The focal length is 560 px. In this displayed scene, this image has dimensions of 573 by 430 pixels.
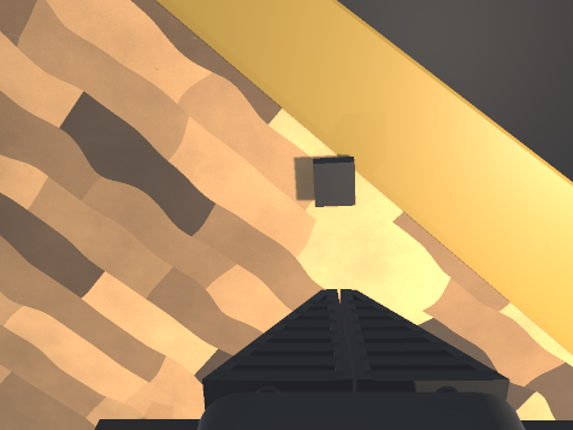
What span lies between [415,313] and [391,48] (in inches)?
7.09

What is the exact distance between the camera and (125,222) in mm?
378

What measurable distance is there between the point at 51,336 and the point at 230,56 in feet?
0.81

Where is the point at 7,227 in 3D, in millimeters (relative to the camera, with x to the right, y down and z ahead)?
(-192, 8, 385)

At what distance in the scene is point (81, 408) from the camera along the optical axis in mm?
440

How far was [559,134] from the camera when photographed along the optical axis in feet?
3.32

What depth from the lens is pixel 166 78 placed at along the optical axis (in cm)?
34.1

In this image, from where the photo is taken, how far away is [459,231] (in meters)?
0.37

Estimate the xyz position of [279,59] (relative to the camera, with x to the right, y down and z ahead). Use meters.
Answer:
(-0.004, -0.092, 0.335)

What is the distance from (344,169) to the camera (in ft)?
1.12

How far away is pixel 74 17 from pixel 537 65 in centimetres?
86.2

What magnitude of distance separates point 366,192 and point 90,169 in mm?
180

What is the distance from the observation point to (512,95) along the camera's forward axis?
0.99 m

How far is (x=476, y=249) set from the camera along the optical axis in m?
0.37
